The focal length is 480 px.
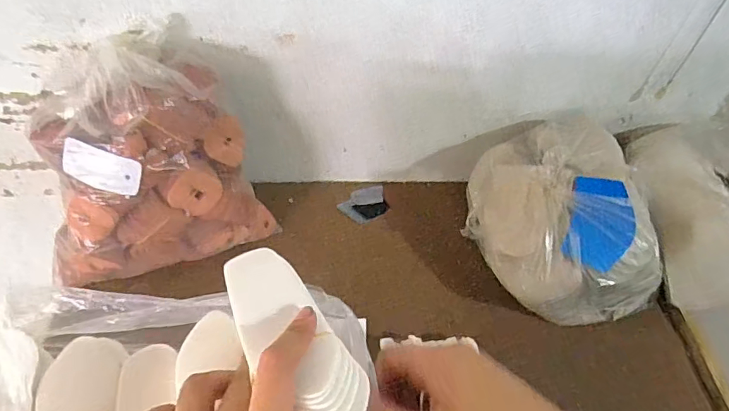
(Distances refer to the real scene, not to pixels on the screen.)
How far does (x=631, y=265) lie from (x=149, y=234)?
696mm

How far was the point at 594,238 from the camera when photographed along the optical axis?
0.698 m

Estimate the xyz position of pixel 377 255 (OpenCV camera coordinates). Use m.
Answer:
(0.025, 0.096, 0.934)

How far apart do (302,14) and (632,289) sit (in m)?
0.642

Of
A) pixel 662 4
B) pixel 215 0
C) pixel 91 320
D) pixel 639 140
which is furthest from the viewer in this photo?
pixel 639 140

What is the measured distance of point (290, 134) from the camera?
0.849 metres

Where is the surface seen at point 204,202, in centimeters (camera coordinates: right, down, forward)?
(-23.1, -0.4, 69.8)

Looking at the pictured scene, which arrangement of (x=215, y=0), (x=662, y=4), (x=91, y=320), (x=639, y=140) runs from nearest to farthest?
(x=91, y=320) → (x=215, y=0) → (x=662, y=4) → (x=639, y=140)

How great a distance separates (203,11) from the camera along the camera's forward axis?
668 millimetres

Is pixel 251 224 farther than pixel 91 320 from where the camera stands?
Yes

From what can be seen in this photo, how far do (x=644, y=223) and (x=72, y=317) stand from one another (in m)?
0.745

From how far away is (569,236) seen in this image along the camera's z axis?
0.706m

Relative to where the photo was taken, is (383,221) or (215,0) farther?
(383,221)

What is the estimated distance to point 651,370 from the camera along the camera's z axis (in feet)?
2.527

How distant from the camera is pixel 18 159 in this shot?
2.813 feet

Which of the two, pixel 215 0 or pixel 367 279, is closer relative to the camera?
pixel 215 0

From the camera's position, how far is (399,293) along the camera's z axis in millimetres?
922

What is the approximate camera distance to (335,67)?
0.773 m

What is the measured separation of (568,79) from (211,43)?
0.583 meters

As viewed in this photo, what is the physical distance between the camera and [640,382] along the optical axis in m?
0.773

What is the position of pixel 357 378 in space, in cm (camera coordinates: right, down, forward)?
(-0.4, 9.7, 27.0)

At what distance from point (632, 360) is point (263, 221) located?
0.649 metres

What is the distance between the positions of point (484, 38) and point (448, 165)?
0.851ft
